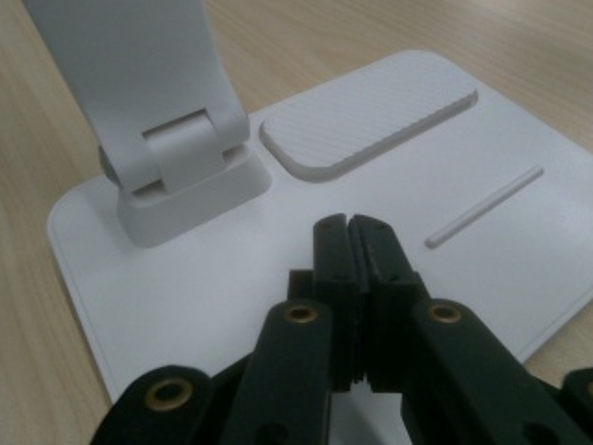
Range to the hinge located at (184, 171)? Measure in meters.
0.111 meters or so.
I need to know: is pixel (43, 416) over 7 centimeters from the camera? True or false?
True
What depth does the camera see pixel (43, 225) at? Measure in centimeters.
14.8 centimeters or so.
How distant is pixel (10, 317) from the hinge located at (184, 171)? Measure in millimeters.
That's roughly 73 millimeters.
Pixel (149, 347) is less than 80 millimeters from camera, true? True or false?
False
